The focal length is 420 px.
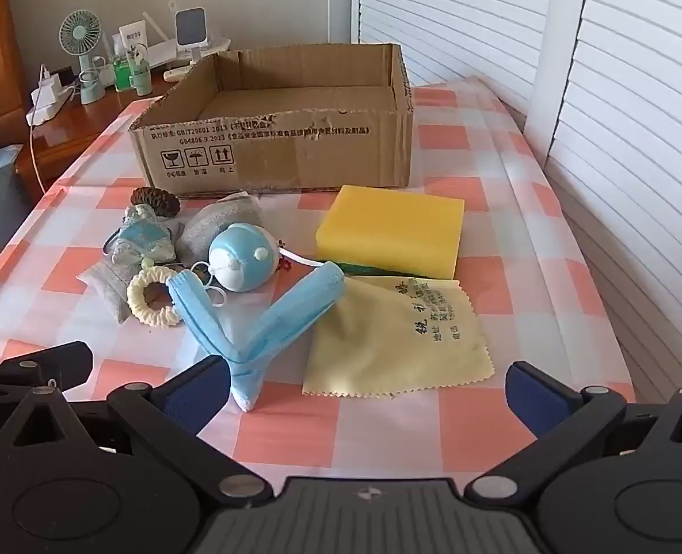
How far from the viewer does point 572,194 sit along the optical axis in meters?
0.441

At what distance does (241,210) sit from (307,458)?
7.73 inches

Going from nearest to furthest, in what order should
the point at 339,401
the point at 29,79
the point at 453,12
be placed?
the point at 339,401, the point at 453,12, the point at 29,79

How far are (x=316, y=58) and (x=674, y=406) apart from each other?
0.558 metres

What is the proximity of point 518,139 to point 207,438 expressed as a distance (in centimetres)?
44.3

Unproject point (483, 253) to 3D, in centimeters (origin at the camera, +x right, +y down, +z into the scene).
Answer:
(10.9, -1.8, 31.8)

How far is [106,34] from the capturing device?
840mm

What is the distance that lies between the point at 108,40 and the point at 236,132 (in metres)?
0.860

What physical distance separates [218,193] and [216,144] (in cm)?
5.3

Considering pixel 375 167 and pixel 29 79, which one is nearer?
pixel 375 167

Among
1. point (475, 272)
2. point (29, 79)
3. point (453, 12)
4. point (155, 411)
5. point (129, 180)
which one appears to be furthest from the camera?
point (29, 79)

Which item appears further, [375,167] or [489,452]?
[375,167]

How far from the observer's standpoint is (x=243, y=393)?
0.222m

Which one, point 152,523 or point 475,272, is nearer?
point 152,523

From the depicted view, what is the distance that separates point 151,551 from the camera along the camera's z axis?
42 millimetres

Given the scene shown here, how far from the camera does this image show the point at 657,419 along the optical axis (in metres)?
0.072

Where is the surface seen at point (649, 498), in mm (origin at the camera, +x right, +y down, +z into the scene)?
(45, 34, 45)

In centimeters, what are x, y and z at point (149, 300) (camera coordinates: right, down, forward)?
(-13.9, 1.7, 29.1)

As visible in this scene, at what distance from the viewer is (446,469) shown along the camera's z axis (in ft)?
0.666

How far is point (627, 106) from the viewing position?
1.061ft

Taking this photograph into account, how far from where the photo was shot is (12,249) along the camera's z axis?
353 mm

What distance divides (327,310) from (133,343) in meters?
0.139

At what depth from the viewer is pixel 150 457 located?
2.67 inches
